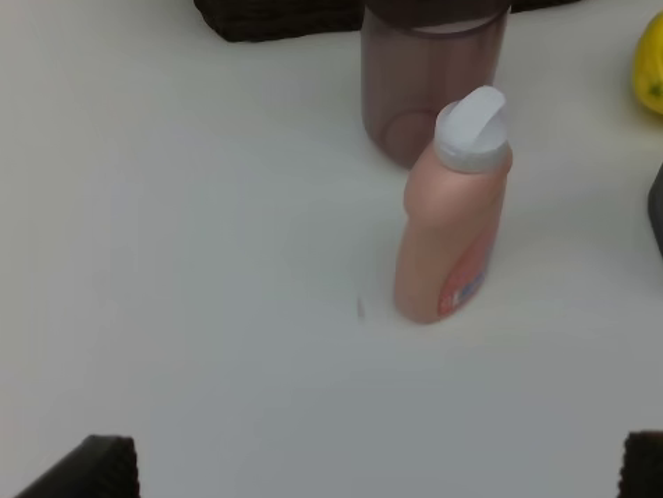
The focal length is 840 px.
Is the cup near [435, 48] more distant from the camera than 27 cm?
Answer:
yes
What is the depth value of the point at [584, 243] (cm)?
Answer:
That's 38.0 cm.
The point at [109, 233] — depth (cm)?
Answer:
About 37.8 cm.
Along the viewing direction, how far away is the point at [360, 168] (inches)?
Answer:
About 15.9 in from the camera.
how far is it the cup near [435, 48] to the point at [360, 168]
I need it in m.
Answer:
They're about 0.083 m apart.
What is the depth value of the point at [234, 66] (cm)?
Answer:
It's 44.0 cm away.
